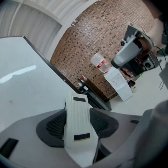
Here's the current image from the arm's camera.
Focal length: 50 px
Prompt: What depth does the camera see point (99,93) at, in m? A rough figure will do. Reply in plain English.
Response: Point (99,93) sits about 1.7 metres away.

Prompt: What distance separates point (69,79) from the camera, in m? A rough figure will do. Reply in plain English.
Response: Roughly 1.8 metres from the viewpoint.

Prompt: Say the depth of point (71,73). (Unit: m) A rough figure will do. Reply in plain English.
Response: About 1.7 metres.

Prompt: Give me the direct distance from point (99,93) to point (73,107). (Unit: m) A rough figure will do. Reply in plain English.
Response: Straight line: 1.8 metres.

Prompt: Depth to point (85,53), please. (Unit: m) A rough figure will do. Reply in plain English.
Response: Roughly 1.3 metres from the viewpoint.

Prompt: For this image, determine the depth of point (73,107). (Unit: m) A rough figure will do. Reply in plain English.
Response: Estimated at 0.1 metres.

